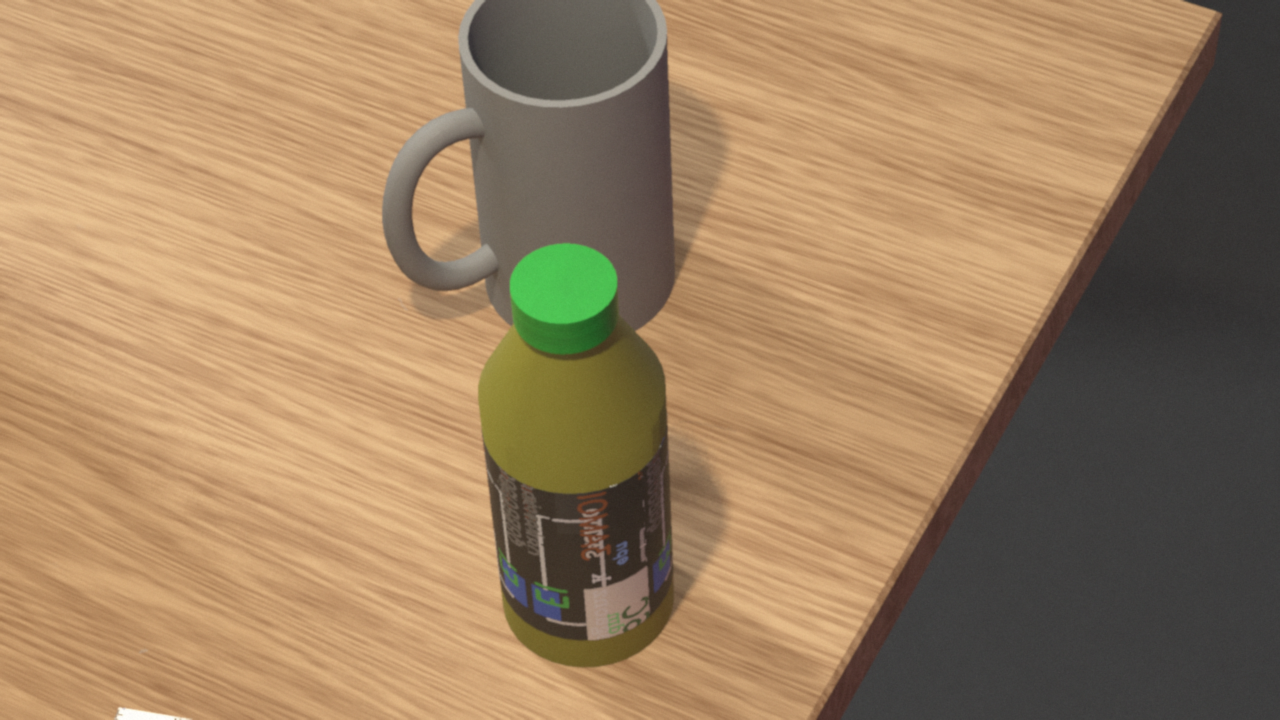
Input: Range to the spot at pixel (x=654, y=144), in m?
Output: 0.906
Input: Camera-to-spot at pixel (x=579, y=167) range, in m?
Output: 0.892
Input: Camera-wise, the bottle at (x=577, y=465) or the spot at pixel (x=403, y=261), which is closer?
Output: bottle at (x=577, y=465)
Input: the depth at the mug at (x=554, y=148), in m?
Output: 0.885
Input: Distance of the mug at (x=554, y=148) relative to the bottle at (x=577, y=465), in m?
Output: 0.133
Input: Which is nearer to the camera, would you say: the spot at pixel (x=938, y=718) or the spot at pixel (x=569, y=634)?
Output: spot at pixel (x=569, y=634)
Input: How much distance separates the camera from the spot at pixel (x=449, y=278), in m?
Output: 0.937
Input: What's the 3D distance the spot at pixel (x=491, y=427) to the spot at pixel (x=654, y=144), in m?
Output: 0.145
